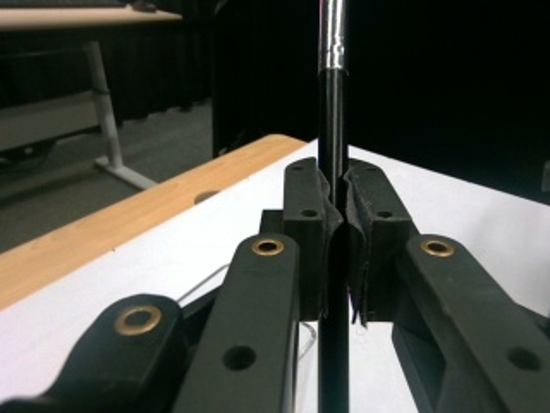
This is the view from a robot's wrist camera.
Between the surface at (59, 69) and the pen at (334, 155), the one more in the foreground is the pen at (334, 155).
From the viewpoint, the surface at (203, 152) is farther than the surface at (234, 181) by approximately 171.7 centimeters.
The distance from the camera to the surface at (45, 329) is 29.3 centimeters.
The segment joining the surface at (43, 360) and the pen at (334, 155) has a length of 26.9 centimeters.
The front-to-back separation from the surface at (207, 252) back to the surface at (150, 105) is 214.9 centimeters.
